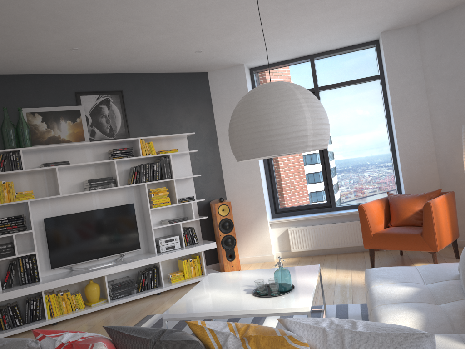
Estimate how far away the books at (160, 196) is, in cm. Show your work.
Opposite edges: (149, 197), (168, 194)
True size ≈ 26.7 cm
Size in the image = √((168 − 149)² + (197 − 194)²) = 19 px
Focal length ≈ 400 px
Distance from the camera = focal length × true size ÷ size in the image = 400 × 26.7 ÷ 19 = 562.1 cm
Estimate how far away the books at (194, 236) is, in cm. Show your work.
Opposite edges: (190, 226), (196, 243)
True size ≈ 25.4 cm
Size in the image = √((196 − 190)² + (243 − 226)²) = 18 px
Distance from the camera = focal length × true size ÷ size in the image = 400 × 25.4 ÷ 18 = 564.4 cm
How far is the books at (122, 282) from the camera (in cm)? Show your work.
Opposite edges: (107, 284), (134, 280)
True size ≈ 34.1 cm
Size in the image = √((134 − 107)² + (284 − 280)²) = 27 px
Distance from the camera = focal length × true size ÷ size in the image = 400 × 34.1 ÷ 27 = 505.2 cm
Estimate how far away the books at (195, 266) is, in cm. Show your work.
Opposite edges: (194, 258), (197, 276)
True size ≈ 25.8 cm
Size in the image = √((197 − 194)² + (276 − 258)²) = 18 px
Distance from the camera = focal length × true size ÷ size in the image = 400 × 25.8 ÷ 18 = 573.3 cm
